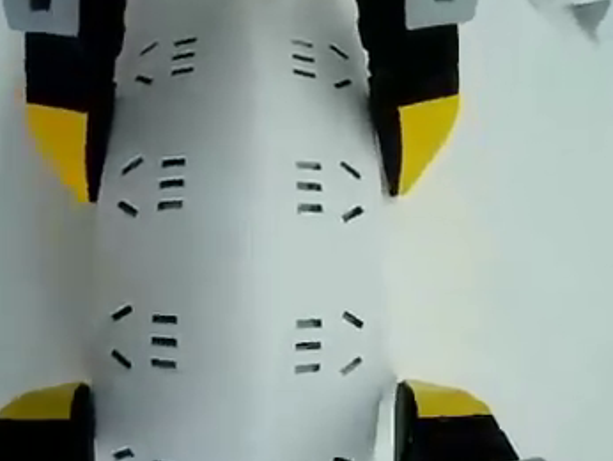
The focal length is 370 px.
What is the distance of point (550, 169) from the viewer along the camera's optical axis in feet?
0.521

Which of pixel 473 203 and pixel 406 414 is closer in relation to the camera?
pixel 406 414

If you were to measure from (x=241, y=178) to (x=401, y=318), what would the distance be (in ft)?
0.254

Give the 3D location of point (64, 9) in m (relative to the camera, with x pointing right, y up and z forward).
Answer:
(-0.052, 0.051, 0.060)

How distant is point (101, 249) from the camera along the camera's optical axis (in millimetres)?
100

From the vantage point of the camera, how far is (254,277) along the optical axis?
0.319ft

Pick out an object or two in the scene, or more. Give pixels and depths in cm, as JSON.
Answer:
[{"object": "strip", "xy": [234, 282], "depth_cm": 9.6}, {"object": "desk", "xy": [528, 266], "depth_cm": 14.7}]

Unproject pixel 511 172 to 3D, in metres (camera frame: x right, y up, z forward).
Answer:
(0.096, 0.026, 0.153)

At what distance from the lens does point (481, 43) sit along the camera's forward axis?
0.543 ft

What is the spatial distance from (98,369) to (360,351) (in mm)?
79

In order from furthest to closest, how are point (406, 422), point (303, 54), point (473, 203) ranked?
point (473, 203) → point (303, 54) → point (406, 422)

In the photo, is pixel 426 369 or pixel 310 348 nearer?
pixel 310 348

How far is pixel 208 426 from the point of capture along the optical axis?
8.9 cm

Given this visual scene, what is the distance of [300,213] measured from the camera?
0.349ft

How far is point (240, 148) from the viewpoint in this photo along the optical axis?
0.104m

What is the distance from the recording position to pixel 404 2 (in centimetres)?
7.5

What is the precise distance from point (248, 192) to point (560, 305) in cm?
15.5

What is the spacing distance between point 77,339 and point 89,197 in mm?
53
